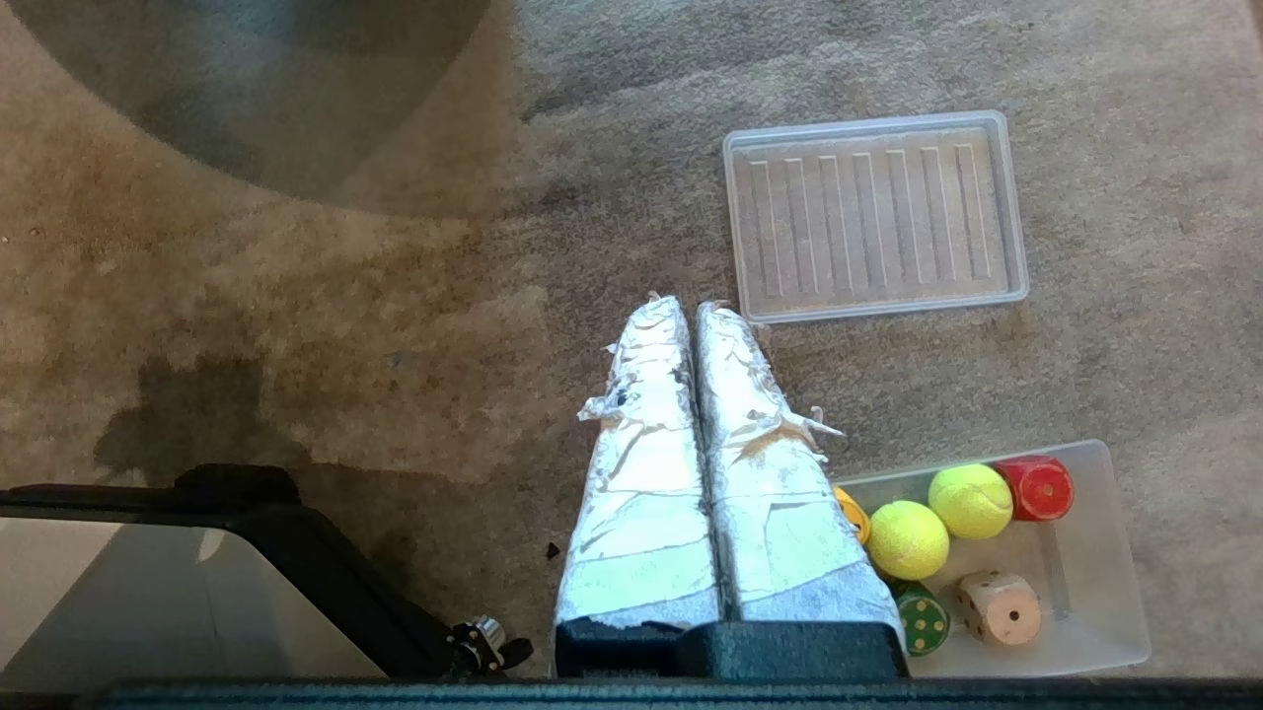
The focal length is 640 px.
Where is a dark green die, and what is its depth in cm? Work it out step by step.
Location: (922, 622)
Opposite edges: (914, 582), (933, 650)
Size in pixels = sqrt((933 - 914)^2 + (650 - 582)^2) = 71 px
Actual size ≈ 5.6 cm
Distance = focal length * actual size / size in pixels = 640 * 5.6 / 71 = 50.5 cm
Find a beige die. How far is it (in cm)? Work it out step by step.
Location: (998, 606)
Opposite edges: (996, 571), (996, 646)
Size in pixels = 646 - 571 = 75 px
Actual size ≈ 6.1 cm
Distance = focal length * actual size / size in pixels = 640 * 6.1 / 75 = 52.1 cm
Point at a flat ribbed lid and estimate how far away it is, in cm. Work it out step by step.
Location: (877, 217)
Opposite edges: (731, 229), (1018, 204)
Size in pixels = sqrt((1018 - 731)^2 + (229 - 204)^2) = 288 px
Actual size ≈ 28.0 cm
Distance = focal length * actual size / size in pixels = 640 * 28.0 / 288 = 62.2 cm
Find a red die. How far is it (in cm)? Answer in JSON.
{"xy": [1036, 489], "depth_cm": 53.8}
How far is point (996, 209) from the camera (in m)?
0.61
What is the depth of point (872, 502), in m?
0.57
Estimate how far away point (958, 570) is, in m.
0.58
